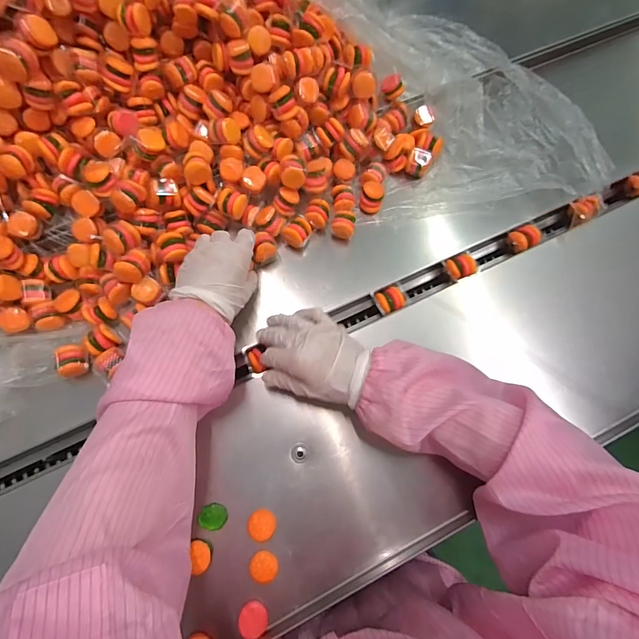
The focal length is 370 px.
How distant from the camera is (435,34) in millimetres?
552

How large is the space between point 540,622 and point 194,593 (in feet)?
1.004

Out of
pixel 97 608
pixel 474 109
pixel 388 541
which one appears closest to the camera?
pixel 97 608

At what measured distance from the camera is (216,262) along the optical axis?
14.88 inches

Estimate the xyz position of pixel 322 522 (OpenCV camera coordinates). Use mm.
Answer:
(3, 213, 386)

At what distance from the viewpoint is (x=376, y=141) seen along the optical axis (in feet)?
1.569

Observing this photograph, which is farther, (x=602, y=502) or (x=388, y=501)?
(x=388, y=501)

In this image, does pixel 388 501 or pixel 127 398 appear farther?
pixel 388 501

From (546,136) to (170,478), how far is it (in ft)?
2.069

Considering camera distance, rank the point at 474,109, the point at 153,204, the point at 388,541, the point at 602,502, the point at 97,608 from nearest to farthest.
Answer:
1. the point at 97,608
2. the point at 602,502
3. the point at 388,541
4. the point at 153,204
5. the point at 474,109

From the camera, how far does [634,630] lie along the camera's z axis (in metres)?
0.215

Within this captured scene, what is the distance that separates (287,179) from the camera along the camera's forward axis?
1.459 feet

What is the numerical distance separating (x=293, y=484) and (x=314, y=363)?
0.464ft

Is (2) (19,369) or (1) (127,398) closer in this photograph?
(1) (127,398)

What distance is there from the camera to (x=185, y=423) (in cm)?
31.7

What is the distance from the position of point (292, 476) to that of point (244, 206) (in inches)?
12.40

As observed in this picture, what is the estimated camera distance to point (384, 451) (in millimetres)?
409

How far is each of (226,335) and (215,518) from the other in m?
0.194

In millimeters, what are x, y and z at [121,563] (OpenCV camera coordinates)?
(-125, 154, 233)

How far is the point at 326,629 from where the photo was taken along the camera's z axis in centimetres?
41.2

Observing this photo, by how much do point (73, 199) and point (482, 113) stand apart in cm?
54.4

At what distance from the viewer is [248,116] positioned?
1.548 ft

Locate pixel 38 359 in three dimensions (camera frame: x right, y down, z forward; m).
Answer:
(-0.310, 0.044, 0.407)
